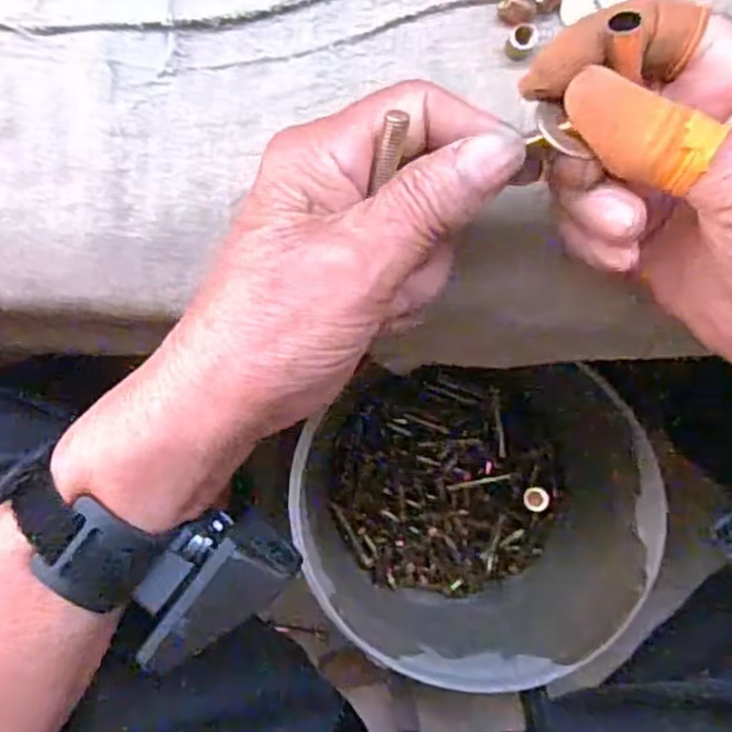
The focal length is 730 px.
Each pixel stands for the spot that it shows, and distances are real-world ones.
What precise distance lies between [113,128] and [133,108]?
0.011 metres

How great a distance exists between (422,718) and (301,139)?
2.150ft

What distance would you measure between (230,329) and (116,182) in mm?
106

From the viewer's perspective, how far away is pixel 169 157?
280mm

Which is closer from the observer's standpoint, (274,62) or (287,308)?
(287,308)

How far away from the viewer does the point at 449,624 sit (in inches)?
28.91

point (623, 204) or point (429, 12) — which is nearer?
point (623, 204)

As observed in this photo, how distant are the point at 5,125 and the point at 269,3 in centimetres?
11.5

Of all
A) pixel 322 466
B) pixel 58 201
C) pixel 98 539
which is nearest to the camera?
pixel 98 539

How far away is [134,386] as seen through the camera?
233 millimetres

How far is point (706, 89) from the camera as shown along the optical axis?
0.725 ft

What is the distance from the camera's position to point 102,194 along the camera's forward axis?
0.907 ft

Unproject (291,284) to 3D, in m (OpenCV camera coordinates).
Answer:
(-0.022, -0.024, 0.208)

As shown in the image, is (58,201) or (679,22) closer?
(679,22)

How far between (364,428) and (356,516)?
8.6 centimetres

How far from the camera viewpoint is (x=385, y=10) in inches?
11.13

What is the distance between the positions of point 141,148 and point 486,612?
595 millimetres

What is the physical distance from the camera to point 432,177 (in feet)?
0.708

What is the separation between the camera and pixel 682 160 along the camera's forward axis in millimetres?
208

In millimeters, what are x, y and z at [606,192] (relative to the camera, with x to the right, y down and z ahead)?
(69, -51, 222)

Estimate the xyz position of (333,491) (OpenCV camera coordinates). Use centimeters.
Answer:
(-3.5, 12.0, 70.6)

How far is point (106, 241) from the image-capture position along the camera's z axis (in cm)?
27.9

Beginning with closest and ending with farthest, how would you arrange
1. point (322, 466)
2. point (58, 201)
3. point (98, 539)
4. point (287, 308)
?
point (287, 308)
point (98, 539)
point (58, 201)
point (322, 466)
